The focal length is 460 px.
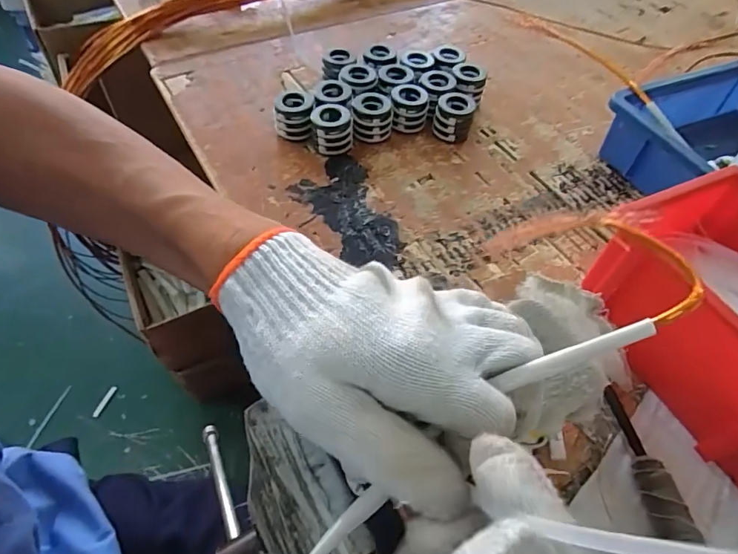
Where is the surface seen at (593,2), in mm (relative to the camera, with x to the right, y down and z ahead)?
(447, -545, 911)

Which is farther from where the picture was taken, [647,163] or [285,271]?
[647,163]

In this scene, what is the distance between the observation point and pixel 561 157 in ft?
1.95

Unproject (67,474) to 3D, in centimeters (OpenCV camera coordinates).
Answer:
(-27.1, 17.8, 41.8)

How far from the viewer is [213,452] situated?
13.73 inches

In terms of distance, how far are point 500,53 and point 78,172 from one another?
0.70 metres

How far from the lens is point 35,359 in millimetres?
1247

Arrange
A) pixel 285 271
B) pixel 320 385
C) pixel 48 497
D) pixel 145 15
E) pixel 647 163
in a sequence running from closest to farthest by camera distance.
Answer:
1. pixel 320 385
2. pixel 285 271
3. pixel 48 497
4. pixel 647 163
5. pixel 145 15

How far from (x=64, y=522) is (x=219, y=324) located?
0.54 metres

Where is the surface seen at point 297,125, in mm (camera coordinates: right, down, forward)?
(-87, -183, 560)

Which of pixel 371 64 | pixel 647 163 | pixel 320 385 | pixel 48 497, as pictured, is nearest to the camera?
pixel 320 385

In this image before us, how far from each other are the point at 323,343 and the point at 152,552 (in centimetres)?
33.1

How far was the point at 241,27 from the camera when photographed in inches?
29.20

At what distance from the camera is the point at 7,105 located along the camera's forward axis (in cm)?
25.4

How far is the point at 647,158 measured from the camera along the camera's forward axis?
1.718 feet

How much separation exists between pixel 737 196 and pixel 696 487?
257 millimetres

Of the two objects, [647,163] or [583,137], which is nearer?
[647,163]

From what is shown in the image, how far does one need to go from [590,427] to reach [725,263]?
19.7 cm

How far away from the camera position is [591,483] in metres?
0.35

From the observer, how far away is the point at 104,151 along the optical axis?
9.63 inches

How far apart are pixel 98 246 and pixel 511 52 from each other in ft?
3.15

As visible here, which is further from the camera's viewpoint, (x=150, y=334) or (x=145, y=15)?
(x=150, y=334)

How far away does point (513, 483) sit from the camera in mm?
152
